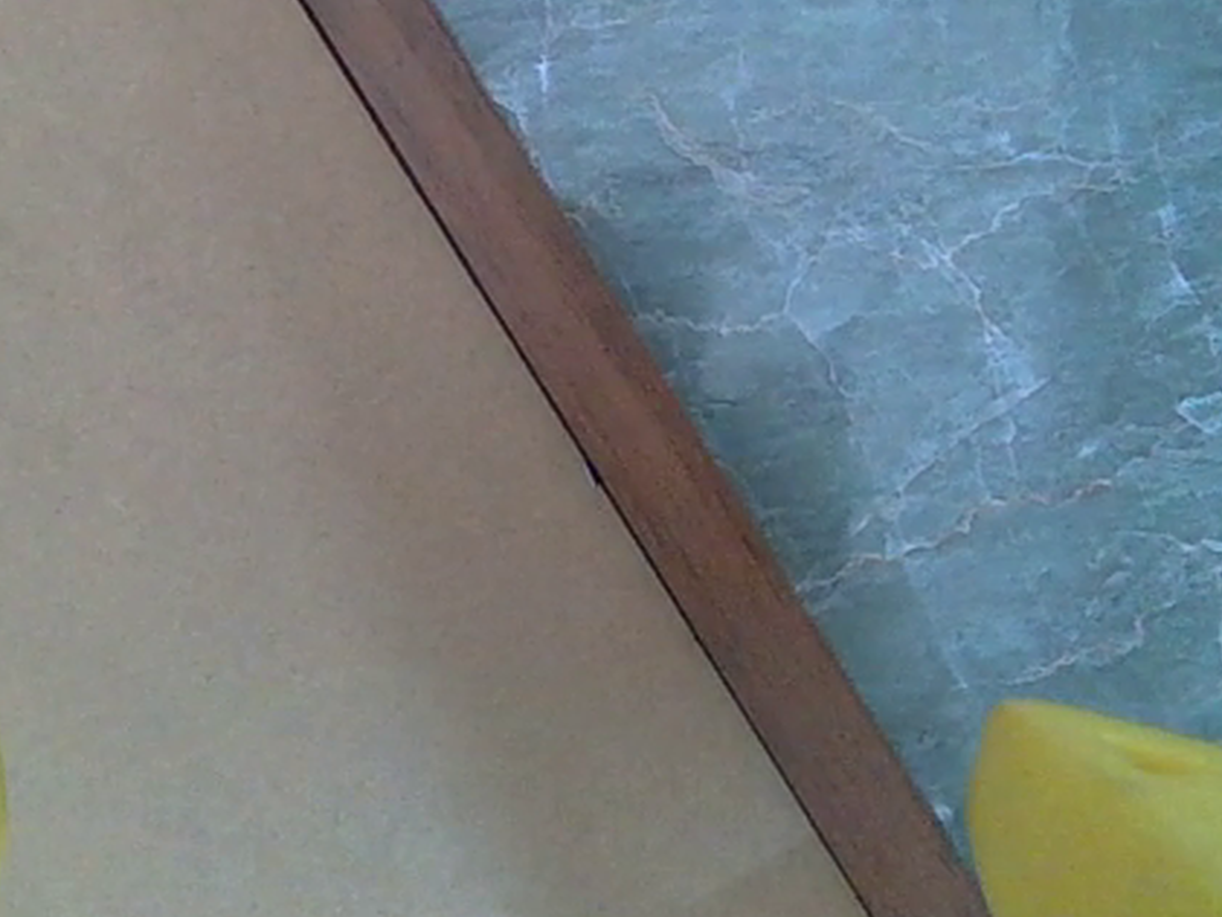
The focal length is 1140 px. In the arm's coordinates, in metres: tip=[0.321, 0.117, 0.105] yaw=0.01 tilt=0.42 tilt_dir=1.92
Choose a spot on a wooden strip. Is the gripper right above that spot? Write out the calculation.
Wooden strip: pixel (454, 143)
Going straight down, the gripper lands at: (568, 519)
Error right in the image: about -0.017 m
Error up in the image: about 0.059 m
Image right, in the arm's axes = (cos(yaw), sin(yaw)) = (cos(0.01), sin(0.01)) = (1.000, 0.010)
Image up, in the arm's axes = (-sin(yaw), cos(yaw)) = (-0.010, 1.000)
Move = error right * image right + error up * image up = -0.017 * (1.000, 0.010) + 0.059 * (-0.010, 1.000) = (-0.018, 0.059) m
New position = tip + move = (0.321, 0.117) + (-0.018, 0.059) = (0.303, 0.176) m
Length of the move = sqrt((-0.018)^2 + 0.059^2) = 0.062 m
Lined up (within 0.02 m)? 0.062 >= 0.02, so no
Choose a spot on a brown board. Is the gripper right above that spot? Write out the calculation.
Brown board: pixel (21, 346)
Going straight down, the gripper lands at: (568, 519)
Error right in the image: about -0.091 m
Error up in the image: about 0.027 m
Image right, in the arm's axes = (cos(yaw), sin(yaw)) = (cos(0.01), sin(0.01)) = (1.000, 0.010)
Image up, in the arm's axes = (-sin(yaw), cos(yaw)) = (-0.010, 1.000)
Move = error right * image right + error up * image up = -0.091 * (1.000, 0.010) + 0.027 * (-0.010, 1.000) = (-0.091, 0.026) m
New position = tip + move = (0.321, 0.117) + (-0.091, 0.026) = (0.230, 0.143) m
Length of the move = sqrt((-0.091)^2 + 0.026^2) = 0.095 m
Lined up (within 0.02 m)? 0.095 >= 0.02, so no
